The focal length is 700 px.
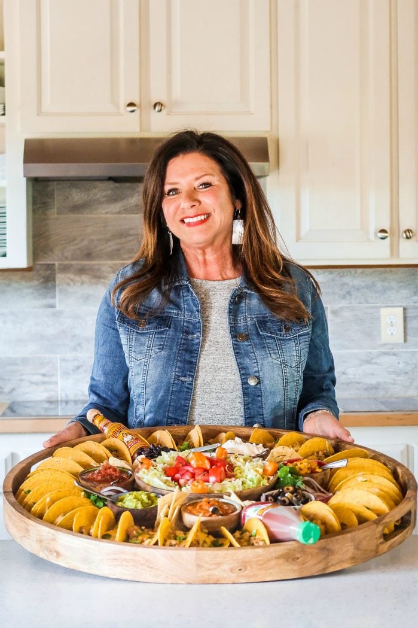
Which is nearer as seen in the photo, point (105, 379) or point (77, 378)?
point (105, 379)

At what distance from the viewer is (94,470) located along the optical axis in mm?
1226

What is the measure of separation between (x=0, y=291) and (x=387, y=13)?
183 centimetres

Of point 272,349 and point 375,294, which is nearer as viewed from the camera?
point 272,349

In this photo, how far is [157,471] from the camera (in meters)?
1.18

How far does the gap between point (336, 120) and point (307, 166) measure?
7.7 inches

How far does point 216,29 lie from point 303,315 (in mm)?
1263

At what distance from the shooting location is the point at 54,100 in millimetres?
2460

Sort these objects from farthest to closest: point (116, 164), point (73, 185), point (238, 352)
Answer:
1. point (73, 185)
2. point (116, 164)
3. point (238, 352)

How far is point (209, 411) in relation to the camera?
1688mm

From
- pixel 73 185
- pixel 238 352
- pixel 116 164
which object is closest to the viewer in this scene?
pixel 238 352

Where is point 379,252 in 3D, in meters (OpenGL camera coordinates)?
(0.62, 0.22, -2.54)

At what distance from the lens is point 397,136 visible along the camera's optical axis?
254 cm

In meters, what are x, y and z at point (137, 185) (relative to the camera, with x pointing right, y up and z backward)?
(-0.29, 0.52, -2.85)

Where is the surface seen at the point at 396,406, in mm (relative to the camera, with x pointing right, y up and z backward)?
(711, -352, -2656)

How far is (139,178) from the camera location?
275 cm

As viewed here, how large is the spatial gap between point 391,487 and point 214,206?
0.87 m

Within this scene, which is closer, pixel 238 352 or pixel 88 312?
pixel 238 352

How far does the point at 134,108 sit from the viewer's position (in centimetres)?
246

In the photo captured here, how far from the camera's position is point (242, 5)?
2483 mm

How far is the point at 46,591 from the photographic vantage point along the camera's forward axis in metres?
0.89

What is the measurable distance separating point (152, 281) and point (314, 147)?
1.05 m

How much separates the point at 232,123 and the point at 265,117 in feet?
0.41
